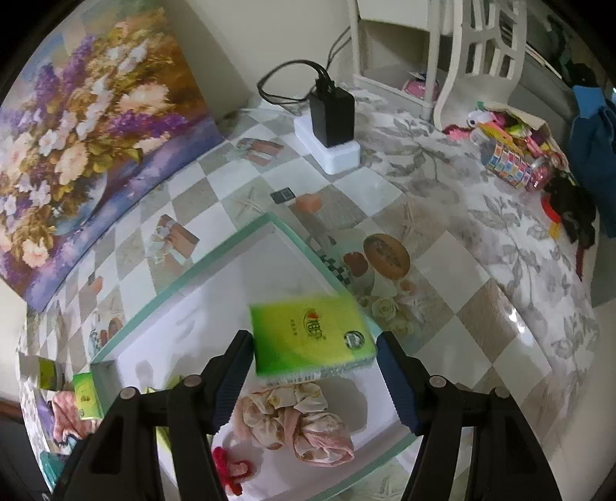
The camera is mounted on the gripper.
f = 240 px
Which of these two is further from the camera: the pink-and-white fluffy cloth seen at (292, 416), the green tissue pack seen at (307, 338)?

pink-and-white fluffy cloth

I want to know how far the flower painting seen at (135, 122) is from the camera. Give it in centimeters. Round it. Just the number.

23

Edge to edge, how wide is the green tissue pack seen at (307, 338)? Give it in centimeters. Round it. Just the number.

6

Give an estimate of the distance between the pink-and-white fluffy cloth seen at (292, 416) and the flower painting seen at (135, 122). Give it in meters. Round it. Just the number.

0.43

